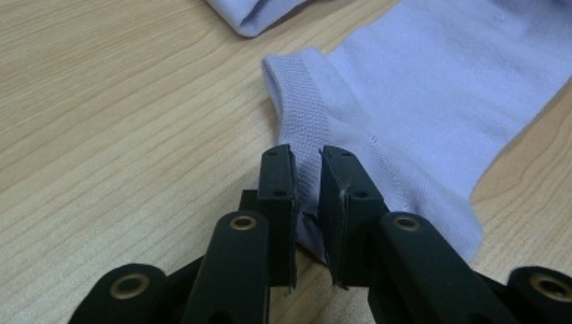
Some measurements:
> Distance from camera to the spot at [65, 315]: does it exceed 0.042 m? Reply YES or NO.
YES
> The spot at [243, 205] and the spot at [65, 315]: distance?
about 0.065 m
> Who is nearer to the camera, the spot at [216, 41] or the spot at [49, 282]?
the spot at [49, 282]
> Taking 0.04 m as the threshold, is the spot at [478, 231] beyond it from the camera? Reply YES or NO.
YES
> Can you tell how far the spot at [243, 205] is from the camera?
about 0.085 m
> Say the depth of the spot at [9, 55].
about 0.139 m
